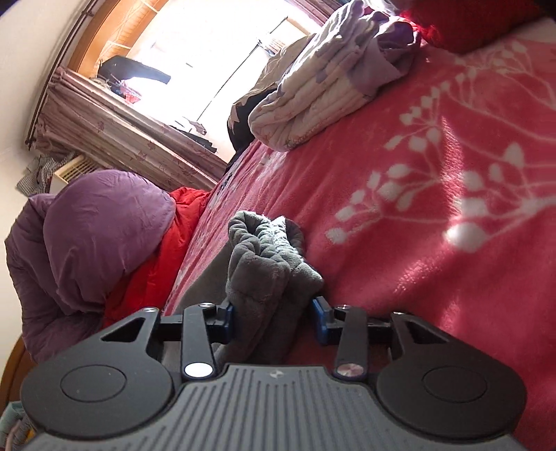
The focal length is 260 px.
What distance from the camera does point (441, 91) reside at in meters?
0.137

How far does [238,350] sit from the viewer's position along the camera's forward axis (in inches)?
4.56

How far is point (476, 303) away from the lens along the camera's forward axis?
72 millimetres

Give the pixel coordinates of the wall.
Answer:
[21,69]

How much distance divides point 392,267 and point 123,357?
0.378 feet

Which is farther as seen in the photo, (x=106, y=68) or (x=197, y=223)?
(x=106, y=68)

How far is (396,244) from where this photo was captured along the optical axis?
0.119 metres

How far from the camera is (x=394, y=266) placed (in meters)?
0.114

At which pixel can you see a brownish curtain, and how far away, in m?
(115, 128), 1.716 m

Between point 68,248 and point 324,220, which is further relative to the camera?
point 68,248

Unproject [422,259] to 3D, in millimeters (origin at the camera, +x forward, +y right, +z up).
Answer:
(103, 67, -12)

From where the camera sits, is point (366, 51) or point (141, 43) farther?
point (141, 43)

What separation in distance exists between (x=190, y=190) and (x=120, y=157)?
1.307 metres

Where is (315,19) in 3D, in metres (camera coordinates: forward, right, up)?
(1.434, 0.306, 1.623)

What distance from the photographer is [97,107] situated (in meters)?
1.586

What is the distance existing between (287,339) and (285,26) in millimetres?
3530

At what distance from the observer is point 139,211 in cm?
66.6

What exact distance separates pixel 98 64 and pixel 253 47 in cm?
187.0

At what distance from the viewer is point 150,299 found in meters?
0.582
